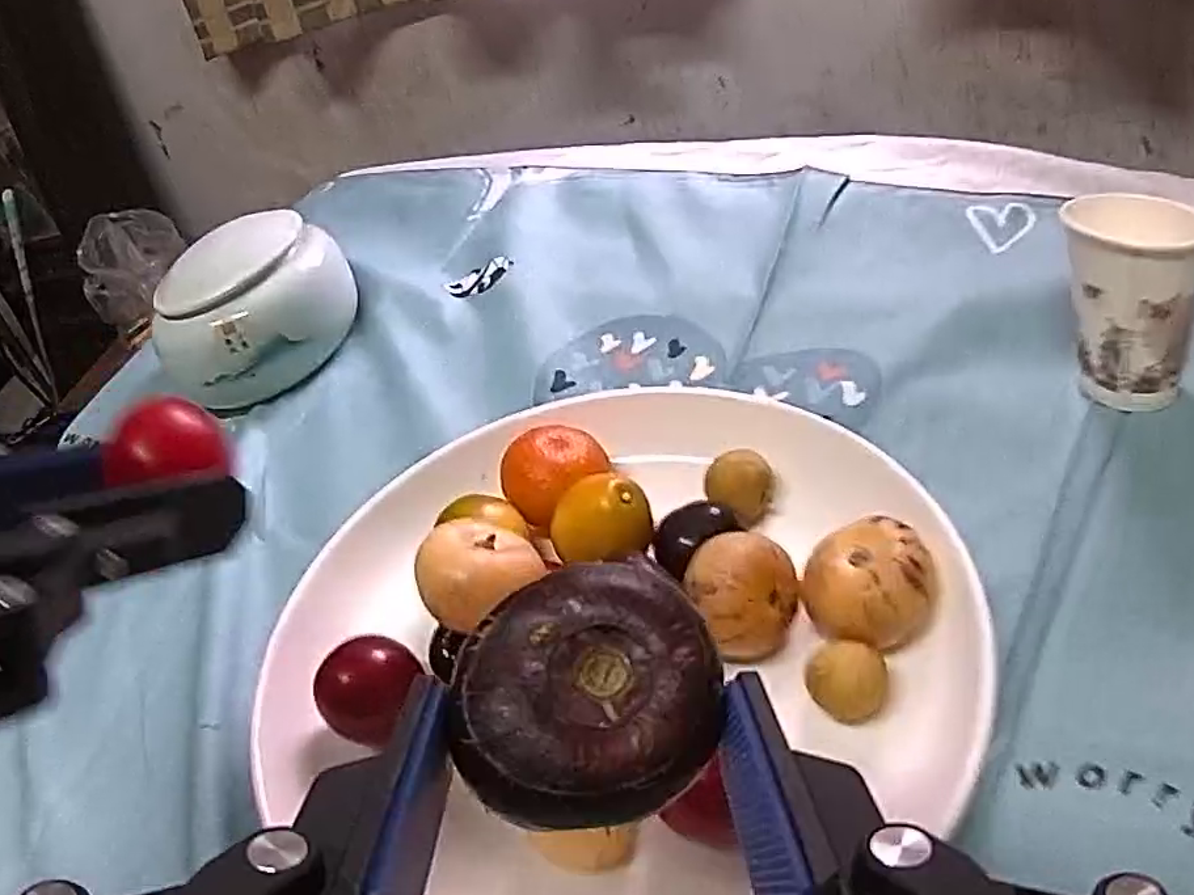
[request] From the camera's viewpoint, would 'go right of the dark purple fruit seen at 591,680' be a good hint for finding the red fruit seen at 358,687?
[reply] no
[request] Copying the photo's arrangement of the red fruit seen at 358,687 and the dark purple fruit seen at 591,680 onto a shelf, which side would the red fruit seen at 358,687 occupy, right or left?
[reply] left
